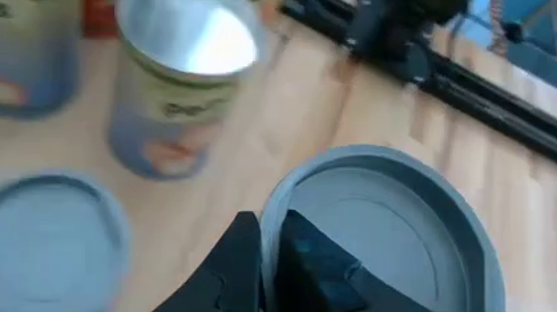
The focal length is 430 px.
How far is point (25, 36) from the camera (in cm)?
20.1
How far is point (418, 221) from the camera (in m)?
0.126
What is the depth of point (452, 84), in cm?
62.8
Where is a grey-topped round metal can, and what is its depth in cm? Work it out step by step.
Location: (192, 31)
Edges: (119, 71), (242, 78)
Apparent size = √((242 − 119)² + (78 − 71)²) = 123 px
Physical size ≈ 5.7 cm
Depth = focal length × physical size / apparent size = 430 × 5.7 / 123 = 19.9 cm
